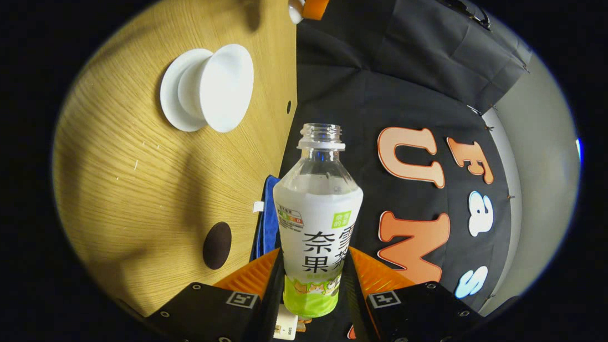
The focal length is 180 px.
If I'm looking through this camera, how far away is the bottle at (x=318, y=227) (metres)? 0.089
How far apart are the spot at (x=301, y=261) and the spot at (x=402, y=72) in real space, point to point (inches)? 38.0
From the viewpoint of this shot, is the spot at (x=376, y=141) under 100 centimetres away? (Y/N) Y
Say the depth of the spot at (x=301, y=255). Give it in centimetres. 9.7
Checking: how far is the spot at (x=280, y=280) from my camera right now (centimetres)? 10.0
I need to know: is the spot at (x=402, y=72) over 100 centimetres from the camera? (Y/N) N
